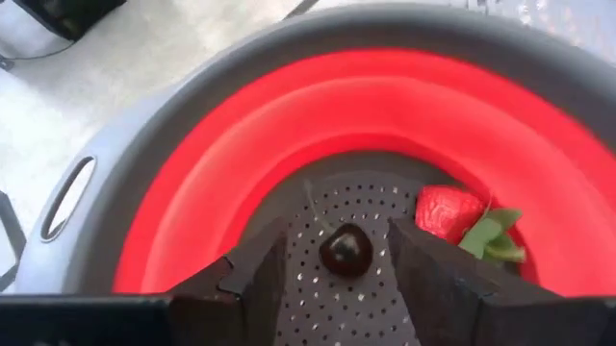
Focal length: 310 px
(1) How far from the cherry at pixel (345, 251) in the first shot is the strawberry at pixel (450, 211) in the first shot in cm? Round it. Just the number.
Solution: 5
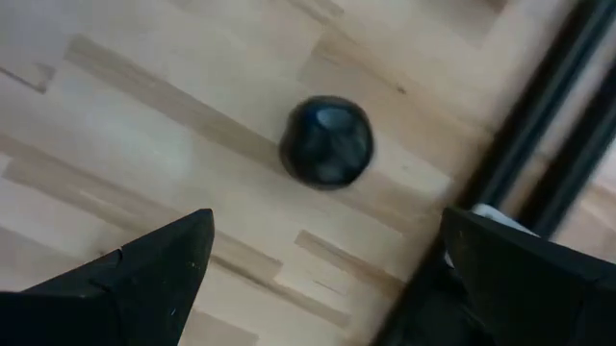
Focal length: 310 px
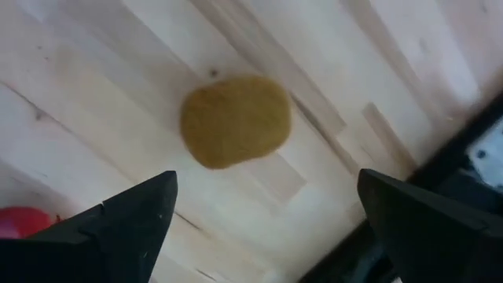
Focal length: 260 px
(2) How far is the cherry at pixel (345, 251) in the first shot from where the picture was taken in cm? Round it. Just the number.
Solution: 15
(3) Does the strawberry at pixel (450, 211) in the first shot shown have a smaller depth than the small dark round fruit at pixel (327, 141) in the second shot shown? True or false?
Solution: true
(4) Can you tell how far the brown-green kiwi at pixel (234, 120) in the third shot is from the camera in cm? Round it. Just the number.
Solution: 15
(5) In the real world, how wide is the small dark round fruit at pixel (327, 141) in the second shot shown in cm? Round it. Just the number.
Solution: 5
